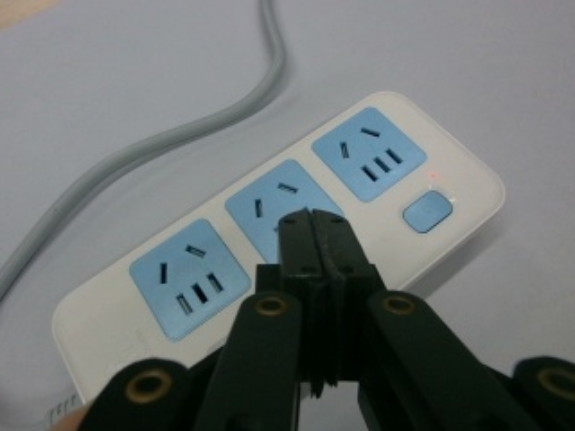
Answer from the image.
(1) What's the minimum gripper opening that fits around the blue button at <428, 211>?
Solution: 0.011 m
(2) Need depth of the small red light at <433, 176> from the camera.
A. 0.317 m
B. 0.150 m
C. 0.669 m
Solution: B
